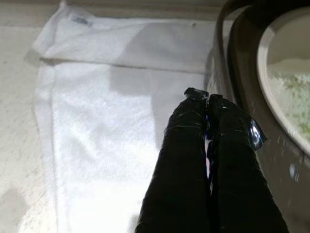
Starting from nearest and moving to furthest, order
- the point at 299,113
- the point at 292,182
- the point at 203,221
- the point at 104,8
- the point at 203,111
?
the point at 203,221 < the point at 203,111 < the point at 292,182 < the point at 299,113 < the point at 104,8

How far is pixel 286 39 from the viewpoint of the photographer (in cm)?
41.2

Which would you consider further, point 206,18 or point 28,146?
point 206,18

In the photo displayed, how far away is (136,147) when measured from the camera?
479 mm

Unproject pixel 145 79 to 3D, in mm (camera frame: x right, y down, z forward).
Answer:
(-12, -53, 527)

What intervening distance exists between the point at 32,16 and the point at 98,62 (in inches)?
5.04

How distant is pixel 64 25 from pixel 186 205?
1.566 ft

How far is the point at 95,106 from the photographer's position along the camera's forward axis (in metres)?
0.49

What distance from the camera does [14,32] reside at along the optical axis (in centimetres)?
55.2

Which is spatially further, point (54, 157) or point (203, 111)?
point (54, 157)

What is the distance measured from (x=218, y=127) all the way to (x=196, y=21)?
1.672 feet

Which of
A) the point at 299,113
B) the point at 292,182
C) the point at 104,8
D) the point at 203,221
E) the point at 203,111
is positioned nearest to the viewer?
the point at 203,221

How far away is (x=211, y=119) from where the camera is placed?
125 millimetres

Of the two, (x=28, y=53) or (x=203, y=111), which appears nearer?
(x=203, y=111)

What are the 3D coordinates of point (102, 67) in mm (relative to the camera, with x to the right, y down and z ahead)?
(-73, -69, 525)

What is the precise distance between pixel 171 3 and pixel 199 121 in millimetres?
505

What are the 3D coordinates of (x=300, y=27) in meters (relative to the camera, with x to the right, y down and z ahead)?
(0.165, -0.100, 0.412)

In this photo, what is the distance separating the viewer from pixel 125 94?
51.1cm

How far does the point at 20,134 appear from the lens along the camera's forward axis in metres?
0.47

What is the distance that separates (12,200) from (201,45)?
0.35 m

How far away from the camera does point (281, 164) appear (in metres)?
0.30

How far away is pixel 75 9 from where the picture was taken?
549mm

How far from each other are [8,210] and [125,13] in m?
0.33
